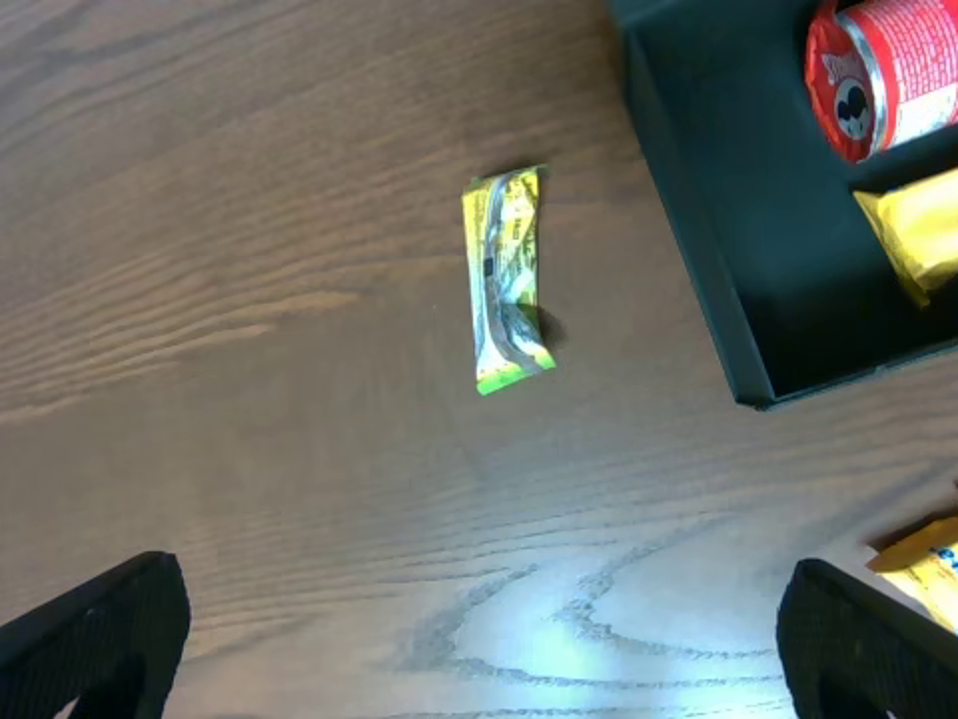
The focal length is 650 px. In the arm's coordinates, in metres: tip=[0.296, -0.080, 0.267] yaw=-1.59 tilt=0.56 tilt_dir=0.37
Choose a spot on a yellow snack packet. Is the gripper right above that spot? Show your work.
Yellow snack packet: pixel (955, 566)
Where the gripper would land: (590, 448)
Gap right in the image ≈ 0.169 m
Gap up in the image ≈ -0.048 m
Image right, in the arm's axes = (cos(yaw), sin(yaw)) = (cos(-1.59), sin(-1.59)) = (-0.019, -1.000)
Image up, in the arm's axes = (-sin(yaw), cos(yaw)) = (1.000, -0.019)
Move = gap right * image right + gap up * image up = 0.169 * (-0.019, -1.000) + (-0.048) * (1.000, -0.019) = (-0.051, -0.168) m
Target = tip + move = (0.296, -0.080) + (-0.051, -0.168) = (0.245, -0.248) m
Distance to move = sqrt((-0.051)^2 + (-0.168)^2) = 0.176 m
Lined up (within 0.02 m)? 0.176 >= 0.02, so no
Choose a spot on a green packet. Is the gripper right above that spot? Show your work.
Green packet: pixel (501, 198)
Where the gripper would land: (590, 448)
Gap right in the image ≈ -0.044 m
Gap up in the image ≈ 0.134 m
Image right, in the arm's axes = (cos(yaw), sin(yaw)) = (cos(-1.59), sin(-1.59)) = (-0.019, -1.000)
Image up, in the arm's axes = (-sin(yaw), cos(yaw)) = (1.000, -0.019)
Move = gap right * image right + gap up * image up = -0.044 * (-0.019, -1.000) + 0.134 * (1.000, -0.019) = (0.135, 0.041) m
Target = tip + move = (0.296, -0.080) + (0.135, 0.041) = (0.431, -0.039) m
Distance to move = sqrt(0.135^2 + 0.041^2) = 0.141 m
Lined up (within 0.02 m)? 0.141 >= 0.02, so no
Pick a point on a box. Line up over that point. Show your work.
Box: pixel (817, 322)
Where the gripper would land: (590, 448)
Gap right in the image ≈ 0.118 m
Gap up in the image ≈ 0.068 m
Image right, in the arm's axes = (cos(yaw), sin(yaw)) = (cos(-1.59), sin(-1.59)) = (-0.019, -1.000)
Image up, in the arm's axes = (-sin(yaw), cos(yaw)) = (1.000, -0.019)
Move = gap right * image right + gap up * image up = 0.118 * (-0.019, -1.000) + 0.068 * (1.000, -0.019) = (0.066, -0.119) m
Target = tip + move = (0.296, -0.080) + (0.066, -0.119) = (0.362, -0.199) m
Distance to move = sqrt(0.066^2 + (-0.119)^2) = 0.136 m
Already lined up (within 0.02 m)? 0.136 >= 0.02, so no
